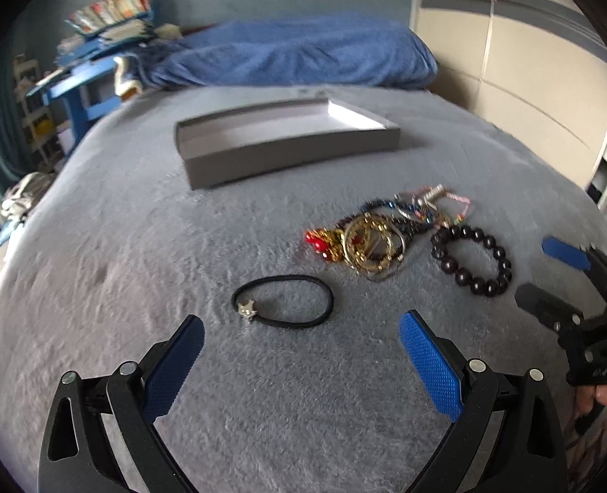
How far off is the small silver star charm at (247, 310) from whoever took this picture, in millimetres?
139
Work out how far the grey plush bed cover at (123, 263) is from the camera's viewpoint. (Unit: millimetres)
163
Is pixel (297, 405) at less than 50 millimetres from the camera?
no
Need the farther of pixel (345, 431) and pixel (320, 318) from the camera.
pixel (320, 318)
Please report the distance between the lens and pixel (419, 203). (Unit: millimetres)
232
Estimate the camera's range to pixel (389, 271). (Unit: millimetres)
169
